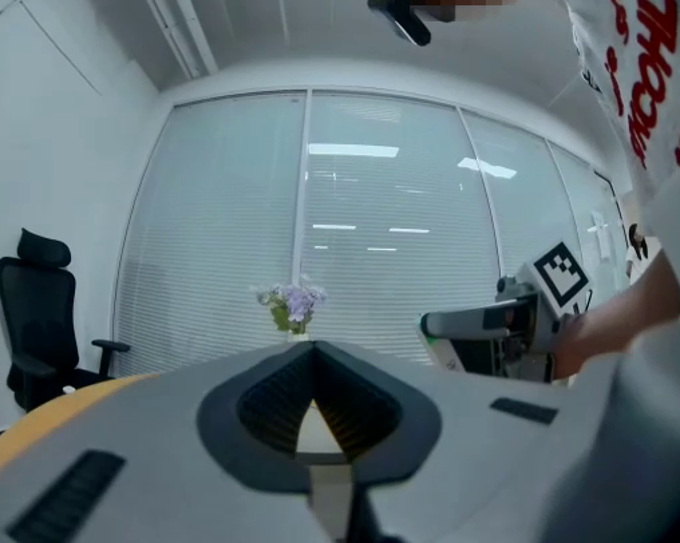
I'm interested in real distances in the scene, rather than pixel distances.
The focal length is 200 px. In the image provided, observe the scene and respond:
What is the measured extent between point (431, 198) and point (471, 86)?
1275 mm

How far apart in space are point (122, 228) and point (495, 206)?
211.0cm

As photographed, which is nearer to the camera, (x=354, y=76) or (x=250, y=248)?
(x=250, y=248)

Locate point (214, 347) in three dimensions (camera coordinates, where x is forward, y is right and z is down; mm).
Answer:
(783, -543, 355)

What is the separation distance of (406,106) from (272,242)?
1158 millimetres

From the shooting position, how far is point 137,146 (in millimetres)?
763

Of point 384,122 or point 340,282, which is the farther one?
point 384,122

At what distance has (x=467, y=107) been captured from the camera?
105.3 centimetres

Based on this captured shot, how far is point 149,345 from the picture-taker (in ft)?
2.411

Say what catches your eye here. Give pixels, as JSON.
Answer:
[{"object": "black office chair", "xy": [42, 318]}]

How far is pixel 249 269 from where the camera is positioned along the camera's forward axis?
2.730 ft

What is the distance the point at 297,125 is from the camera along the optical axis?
0.920 metres

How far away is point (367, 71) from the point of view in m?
0.999

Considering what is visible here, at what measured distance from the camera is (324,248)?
0.869 metres

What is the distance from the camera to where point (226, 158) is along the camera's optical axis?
2.816 feet

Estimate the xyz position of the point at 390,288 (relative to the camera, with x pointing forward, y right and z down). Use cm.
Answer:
(88.2, 21.7, 7.4)

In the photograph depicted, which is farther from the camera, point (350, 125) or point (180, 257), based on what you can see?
point (350, 125)

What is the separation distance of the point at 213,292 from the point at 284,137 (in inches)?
34.52
